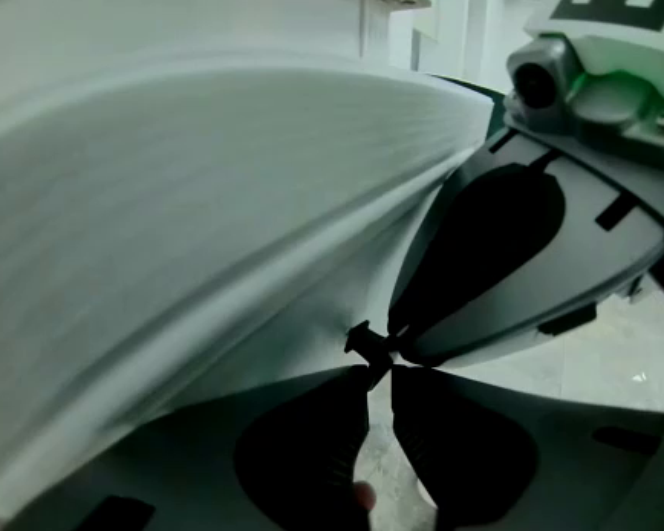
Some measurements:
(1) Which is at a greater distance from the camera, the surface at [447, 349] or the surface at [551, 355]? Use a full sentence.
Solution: Seen from the camera, of the surface at [447, 349] and the surface at [551, 355] the further one is the surface at [551, 355].
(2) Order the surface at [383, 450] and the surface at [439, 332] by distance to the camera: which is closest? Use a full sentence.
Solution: Of the surface at [383, 450] and the surface at [439, 332], the one in front from the camera's view is the surface at [439, 332].
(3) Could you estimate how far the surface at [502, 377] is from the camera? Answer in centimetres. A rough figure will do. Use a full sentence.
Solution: In this image, the depth of the surface at [502, 377] is roughly 53 centimeters.
